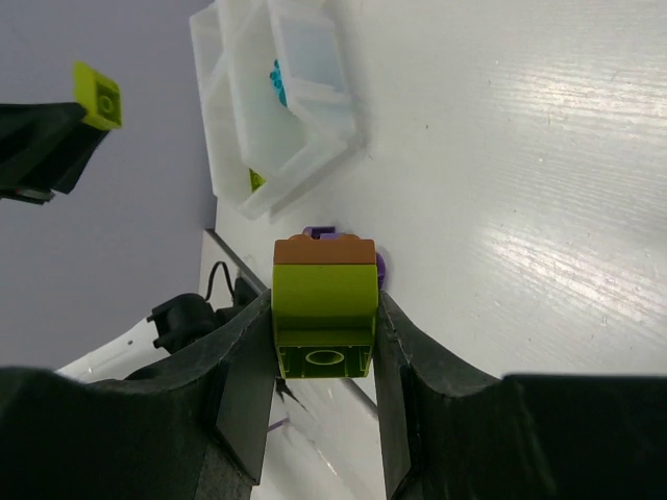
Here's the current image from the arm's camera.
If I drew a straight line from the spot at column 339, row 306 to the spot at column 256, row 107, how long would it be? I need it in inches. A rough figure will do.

approximately 16 in

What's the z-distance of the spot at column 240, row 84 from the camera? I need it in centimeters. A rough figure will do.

approximately 48 cm

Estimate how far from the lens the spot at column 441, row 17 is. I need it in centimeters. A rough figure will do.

approximately 33 cm

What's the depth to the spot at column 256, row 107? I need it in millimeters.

approximately 483 mm

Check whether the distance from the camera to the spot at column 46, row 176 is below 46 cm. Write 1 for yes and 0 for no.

1

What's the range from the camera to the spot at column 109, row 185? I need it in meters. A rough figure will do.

approximately 0.72 m

